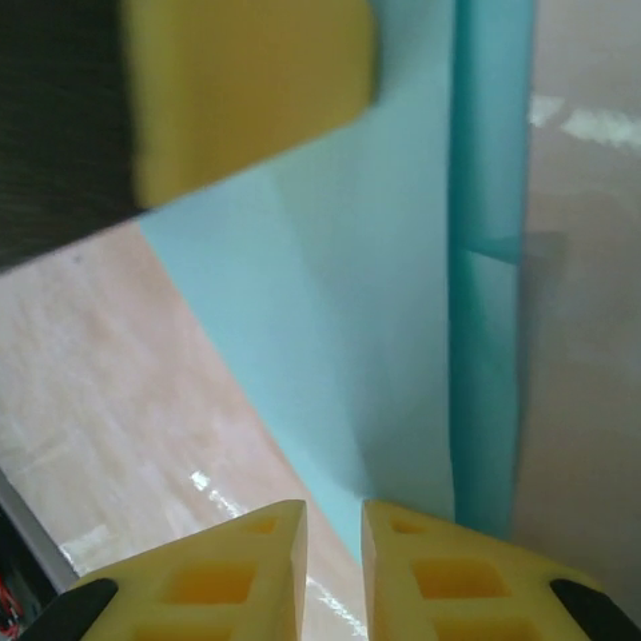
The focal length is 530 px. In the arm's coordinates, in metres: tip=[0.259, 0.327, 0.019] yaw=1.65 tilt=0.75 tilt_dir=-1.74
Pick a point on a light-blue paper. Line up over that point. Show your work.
Light-blue paper: at (310, 261)
Spot straight below the gripper: (372, 498)
Offset right in the picture ≈ -0.015 m
Offset up in the picture ≈ 0.044 m
Picture right, in the arm's axes = (cos(yaw), sin(yaw)) = (cos(1.65), sin(1.65)) = (-0.079, 0.997)
Picture up, in the arm's axes = (-sin(yaw), cos(yaw)) = (-0.997, -0.079)
Move = offset right × picture right + offset up × picture up = -0.015 × (-0.079, 0.997) + 0.044 × (-0.997, -0.079) = (-0.043, -0.018) m
New position = tip + move = (0.259, 0.327) + (-0.043, -0.018) = (0.216, 0.309) m
Length of the move = √((-0.043)² + (-0.018)²) = 0.047 m
Lined up before the move (within 0.02 m)? 0.047 ≥ 0.02, so no
